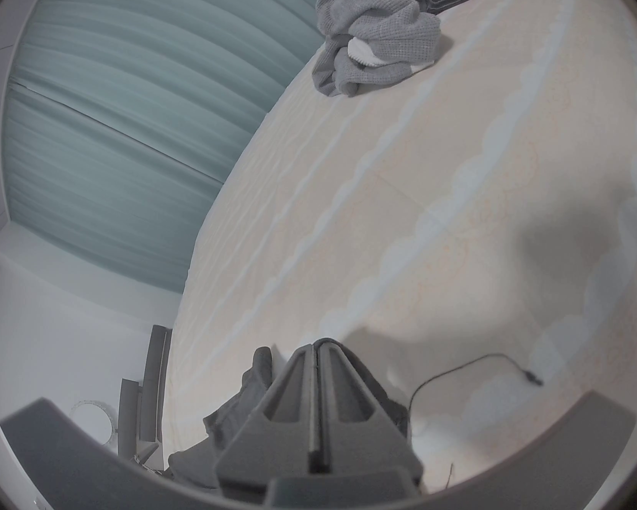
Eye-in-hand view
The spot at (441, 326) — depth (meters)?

Roughly 0.075m from the viewpoint.

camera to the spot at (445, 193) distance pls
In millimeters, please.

Roughly 89mm from the viewpoint.

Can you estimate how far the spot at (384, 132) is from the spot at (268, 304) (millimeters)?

183mm or so.

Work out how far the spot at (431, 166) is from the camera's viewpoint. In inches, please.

It's roughly 3.9in from the lens.

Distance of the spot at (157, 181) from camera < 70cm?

No

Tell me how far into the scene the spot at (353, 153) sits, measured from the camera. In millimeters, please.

Roughly 160mm.

